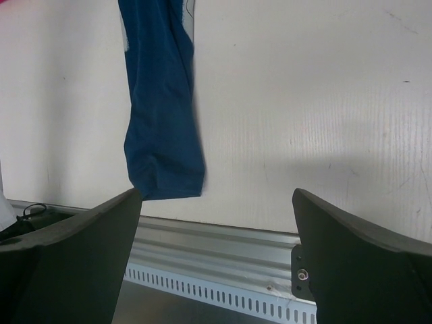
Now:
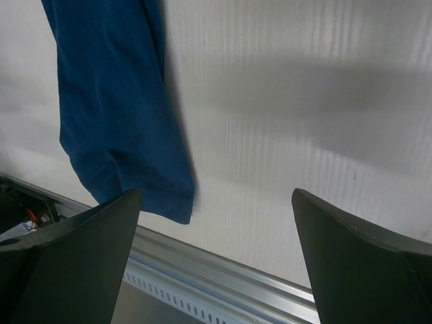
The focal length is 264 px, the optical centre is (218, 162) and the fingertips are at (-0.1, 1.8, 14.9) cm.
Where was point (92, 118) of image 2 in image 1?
[148, 129]
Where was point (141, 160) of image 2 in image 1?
[172, 157]
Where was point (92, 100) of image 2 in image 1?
[149, 120]
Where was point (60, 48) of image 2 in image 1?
[135, 95]
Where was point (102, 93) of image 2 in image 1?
[157, 115]
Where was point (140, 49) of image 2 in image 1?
[182, 90]
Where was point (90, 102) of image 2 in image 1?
[147, 121]
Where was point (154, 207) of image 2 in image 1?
[178, 185]
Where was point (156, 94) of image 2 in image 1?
[188, 113]
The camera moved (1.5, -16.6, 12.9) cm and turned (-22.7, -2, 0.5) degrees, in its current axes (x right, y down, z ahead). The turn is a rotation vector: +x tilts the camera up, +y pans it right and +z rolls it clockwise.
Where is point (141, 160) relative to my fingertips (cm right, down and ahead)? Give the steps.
In image 1: (172, 157)
Lens distortion: small
Corrected for the turn = (172, 157) rotated by (22.7, 2, -0.5) degrees = (177, 46)
Parallax in y = 46 - 160 = -114 px
Pixels from centre = 46 - 162 = -116 px
Depth = (focal length * move down - pixels from centre * move ahead) / parallax = (264 * (-16.6) - (-116) * 12.9) / (-114) = (-4382.4 - (-1496.4)) / (-114) = -2886 / (-114) = 25.3 cm
Right of the camera = (x - centre x) * depth / focal length = (141 - 218) * 25.3 / 264 = -7.4 cm
Down from the camera = (y - centre y) * depth / focal length = (160 - 162) * 25.3 / 264 = -0.2 cm
From the fingertips = (right, down, depth) - fingertips = (-7.4, -0.2, 25.3) - (-0.1, 1.8, 14.9) = (-7.3, -2.0, 10.4) cm
Would closing now pinch that exact spot? no
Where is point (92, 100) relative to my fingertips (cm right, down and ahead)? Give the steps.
In image 1: (149, 120)
Lens distortion: small
Corrected for the turn = (149, 120) rotated by (22.7, 2, -0.5) degrees = (148, 0)
Parallax in y = 0 - 100 = -100 px
Pixels from centre = 0 - 162 = -162 px
Depth = (focal length * move down - pixels from centre * move ahead) / parallax = (264 * (-16.6) - (-162) * 12.9) / (-100) = (-4382.4 - (-2089.8)) / (-100) = -2292.6 / (-100) = 22.9 cm
Right of the camera ≈ -11.1 cm
Down from the camera ≈ -5.4 cm
From the fingertips = (right, down, depth) - fingertips = (-11.1, -5.4, 22.9) - (-0.1, 1.8, 14.9) = (-11.0, -7.2, 8.0) cm
Would closing now pinch that exact spot? no
